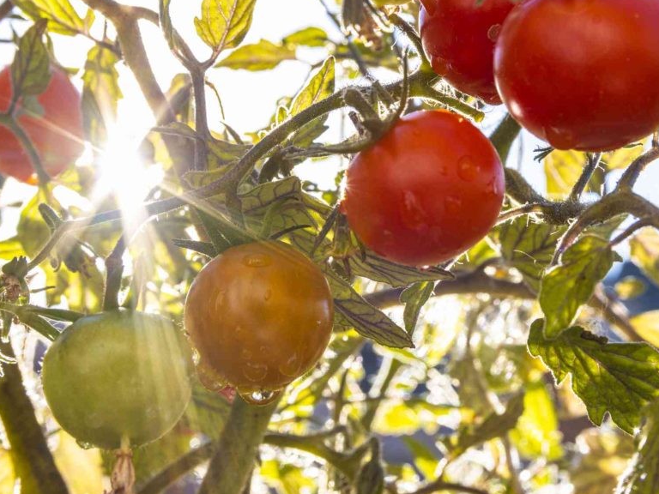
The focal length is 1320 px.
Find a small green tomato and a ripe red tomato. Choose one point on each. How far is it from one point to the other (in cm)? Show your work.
Small green tomato: pixel (117, 379), depth: about 40.9 cm
Ripe red tomato: pixel (593, 66), depth: about 35.6 cm
Offset across the image: about 16.6 cm
Depth offset = 40.9 - 35.6 = 5.3 cm
Distance = sqrt(offset across the image^2 + depth offset^2) = sqrt(16.6^2 + 5.3^2) = 17.4 cm
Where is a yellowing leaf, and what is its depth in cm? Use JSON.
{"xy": [229, 3], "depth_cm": 47.3}
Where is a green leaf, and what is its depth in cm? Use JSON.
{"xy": [647, 470], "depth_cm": 33.7}
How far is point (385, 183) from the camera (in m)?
0.378
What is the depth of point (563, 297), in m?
0.354
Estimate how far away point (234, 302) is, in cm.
39.8
